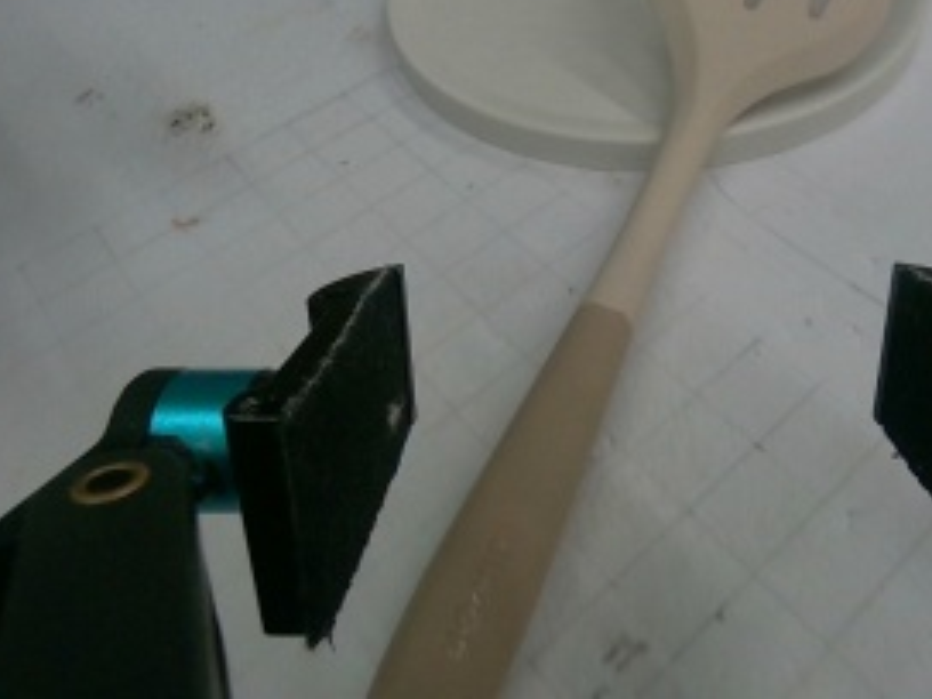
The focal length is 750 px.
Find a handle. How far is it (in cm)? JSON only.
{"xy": [471, 608], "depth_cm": 14.5}
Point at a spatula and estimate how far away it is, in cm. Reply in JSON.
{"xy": [769, 25], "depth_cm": 23.0}
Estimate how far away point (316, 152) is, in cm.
25.8
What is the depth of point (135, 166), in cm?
26.2
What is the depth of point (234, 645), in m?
0.16
